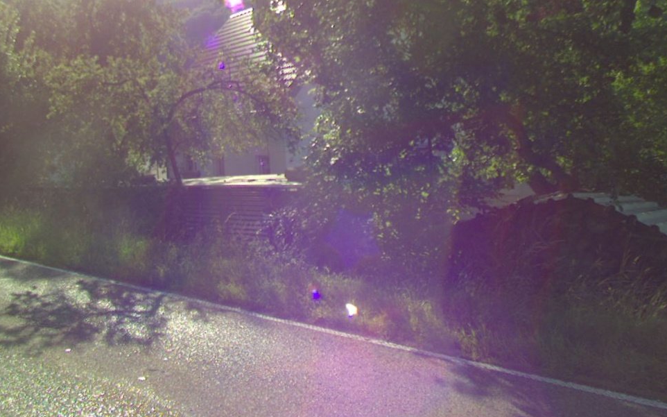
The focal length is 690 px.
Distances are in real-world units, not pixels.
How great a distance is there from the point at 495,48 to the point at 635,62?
124 centimetres

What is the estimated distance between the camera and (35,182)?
44.0ft

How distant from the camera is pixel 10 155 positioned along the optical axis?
1415cm

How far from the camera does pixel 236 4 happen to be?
9.48 metres

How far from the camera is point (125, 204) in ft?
39.6

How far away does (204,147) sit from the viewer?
34.0ft

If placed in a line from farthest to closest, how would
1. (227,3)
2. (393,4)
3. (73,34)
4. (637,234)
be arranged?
1. (73,34)
2. (227,3)
3. (637,234)
4. (393,4)

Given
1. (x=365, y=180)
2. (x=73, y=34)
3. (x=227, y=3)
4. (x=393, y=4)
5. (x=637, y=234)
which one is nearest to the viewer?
(x=393, y=4)

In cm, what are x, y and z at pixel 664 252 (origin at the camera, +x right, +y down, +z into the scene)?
(311, 37, 716)

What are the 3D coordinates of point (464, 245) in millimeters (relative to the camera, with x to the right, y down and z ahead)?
(1471, 387, 8343)

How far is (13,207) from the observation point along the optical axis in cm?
1186

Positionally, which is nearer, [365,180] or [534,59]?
[534,59]

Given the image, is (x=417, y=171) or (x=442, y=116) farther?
(x=417, y=171)

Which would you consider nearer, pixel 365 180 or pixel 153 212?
pixel 365 180

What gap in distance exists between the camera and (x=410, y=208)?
816 cm

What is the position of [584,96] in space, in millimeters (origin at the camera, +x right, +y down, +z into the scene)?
(2437, -1085, 7107)

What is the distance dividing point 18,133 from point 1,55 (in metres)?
2.06

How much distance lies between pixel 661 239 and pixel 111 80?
23.7ft

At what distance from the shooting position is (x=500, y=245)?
302 inches

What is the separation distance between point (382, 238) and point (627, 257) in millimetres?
2425

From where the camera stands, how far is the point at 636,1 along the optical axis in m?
9.44

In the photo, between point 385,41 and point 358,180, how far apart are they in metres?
1.78

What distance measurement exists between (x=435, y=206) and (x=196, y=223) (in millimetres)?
5082
